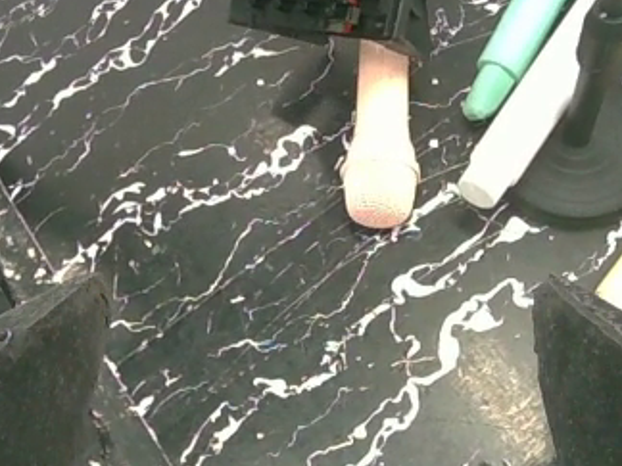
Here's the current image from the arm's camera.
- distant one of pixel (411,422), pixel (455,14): Pixel (455,14)
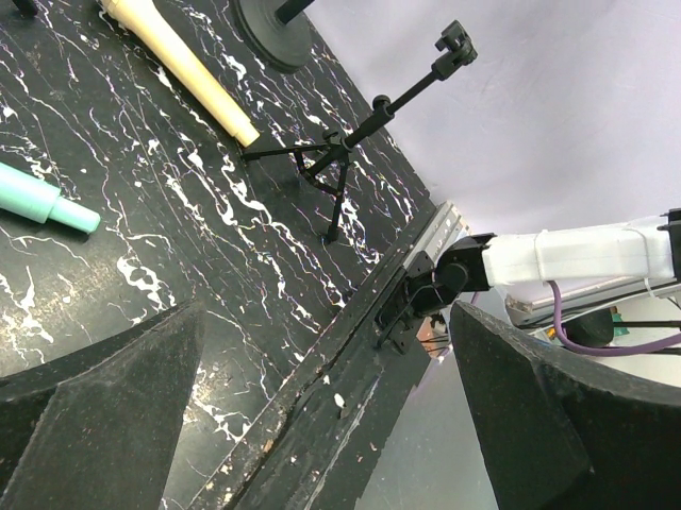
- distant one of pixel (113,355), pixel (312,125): Pixel (312,125)
